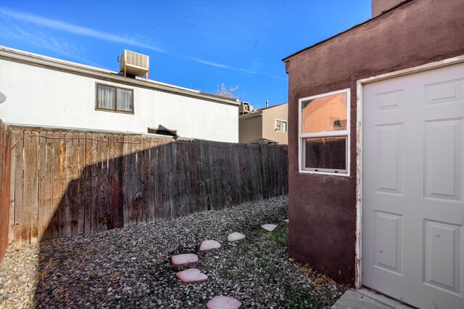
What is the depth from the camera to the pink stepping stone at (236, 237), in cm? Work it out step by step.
Opposite edges: (227, 239), (245, 235)
Physical size parallel to the image plane ≈ 34.7 cm
Size in pixels = √((245 − 227)² + (239 − 235)²) = 18 px
Focal length ≈ 220 px
Distance = focal length × physical size / size in pixels = 220 × 34.7 / 18 = 424.1 cm
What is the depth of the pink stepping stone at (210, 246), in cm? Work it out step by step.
Opposite edges: (199, 249), (220, 244)
Physical size parallel to the image plane ≈ 37.1 cm
Size in pixels = √((220 − 199)² + (249 − 244)²) = 22 px
Distance = focal length × physical size / size in pixels = 220 × 37.1 / 22 = 371.0 cm
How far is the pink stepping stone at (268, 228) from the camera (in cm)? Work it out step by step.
Opposite edges: (260, 226), (277, 226)
Physical size parallel to the image plane ≈ 34.1 cm
Size in pixels = 277 − 260 = 17 px
Distance = focal length × physical size / size in pixels = 220 × 34.1 / 17 = 441.3 cm
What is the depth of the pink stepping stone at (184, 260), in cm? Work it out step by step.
Opposite edges: (171, 261), (198, 257)
Physical size parallel to the image plane ≈ 39.9 cm
Size in pixels = √((198 − 171)² + (261 − 257)²) = 27 px
Distance = focal length × physical size / size in pixels = 220 × 39.9 / 27 = 325.1 cm
